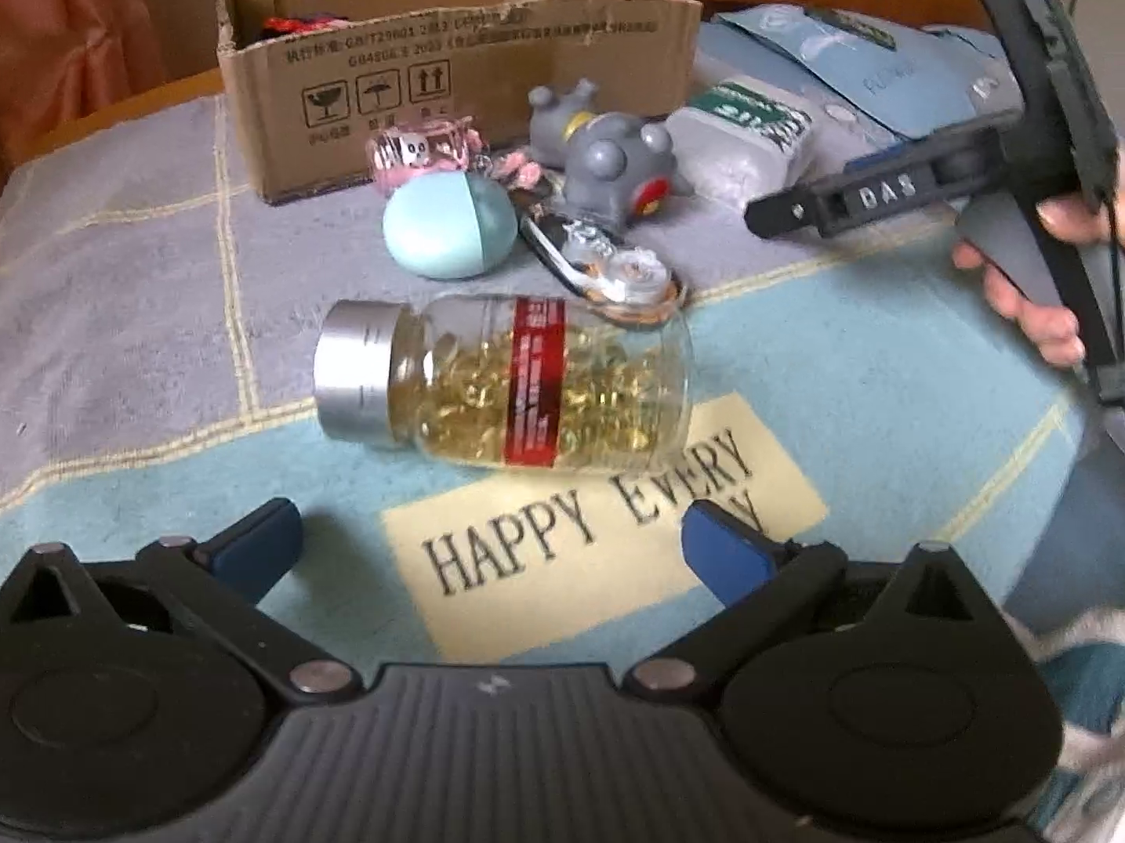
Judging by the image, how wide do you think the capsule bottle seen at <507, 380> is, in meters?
0.04 m
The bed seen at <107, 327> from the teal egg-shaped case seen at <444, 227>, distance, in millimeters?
140 mm
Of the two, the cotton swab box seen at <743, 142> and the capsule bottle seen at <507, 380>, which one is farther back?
the cotton swab box
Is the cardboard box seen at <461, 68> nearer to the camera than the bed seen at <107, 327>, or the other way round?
the bed
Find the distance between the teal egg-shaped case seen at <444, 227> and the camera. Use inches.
8 in
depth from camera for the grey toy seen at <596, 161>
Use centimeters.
22 cm
